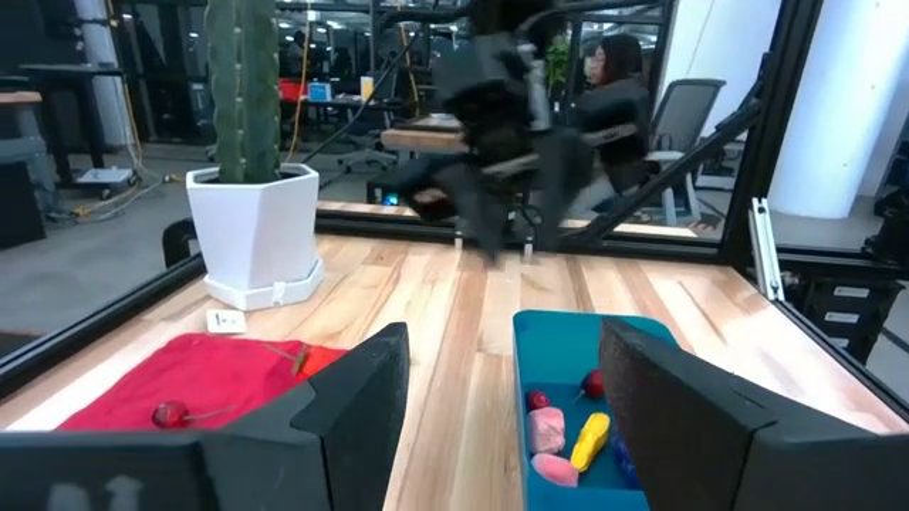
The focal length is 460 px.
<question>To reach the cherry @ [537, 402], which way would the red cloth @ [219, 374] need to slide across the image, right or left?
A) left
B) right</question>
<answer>B</answer>
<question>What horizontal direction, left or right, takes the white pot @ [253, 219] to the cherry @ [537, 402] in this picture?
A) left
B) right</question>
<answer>B</answer>
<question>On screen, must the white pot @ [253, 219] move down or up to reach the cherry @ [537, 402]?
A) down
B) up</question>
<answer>A</answer>
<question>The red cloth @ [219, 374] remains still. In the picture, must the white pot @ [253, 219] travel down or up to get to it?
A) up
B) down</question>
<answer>B</answer>
